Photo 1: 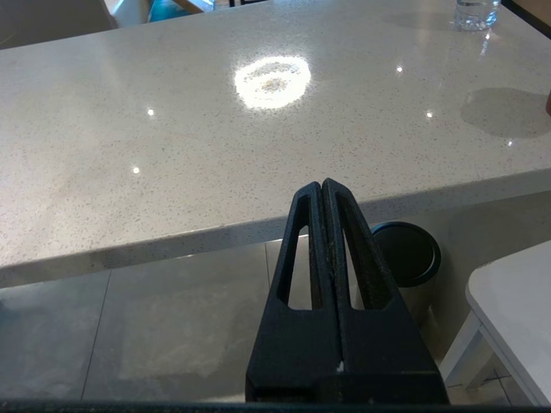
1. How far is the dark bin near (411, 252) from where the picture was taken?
Approximately 949 mm.
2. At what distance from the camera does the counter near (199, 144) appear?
Approximately 484 mm.
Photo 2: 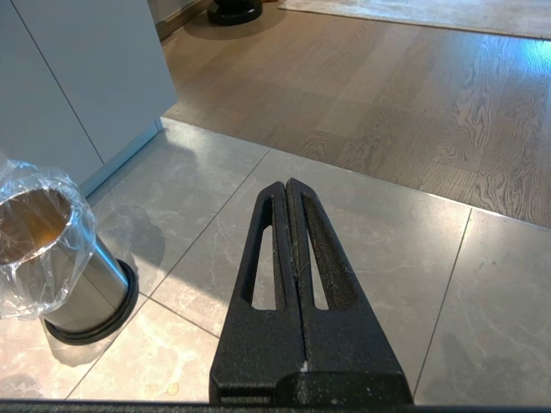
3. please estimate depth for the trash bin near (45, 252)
Approximately 616 mm.
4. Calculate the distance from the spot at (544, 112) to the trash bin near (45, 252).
Approximately 1435 mm.
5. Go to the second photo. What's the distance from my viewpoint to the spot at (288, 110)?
Approximately 1318 mm.
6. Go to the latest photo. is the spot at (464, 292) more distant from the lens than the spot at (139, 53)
No.
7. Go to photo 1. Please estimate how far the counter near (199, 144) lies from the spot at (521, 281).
Approximately 420 mm.
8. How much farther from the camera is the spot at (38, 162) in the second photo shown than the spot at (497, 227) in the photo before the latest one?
196 mm.
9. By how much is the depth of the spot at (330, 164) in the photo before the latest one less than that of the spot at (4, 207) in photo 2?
284 mm.
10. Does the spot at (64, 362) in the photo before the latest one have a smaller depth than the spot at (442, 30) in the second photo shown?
Yes.
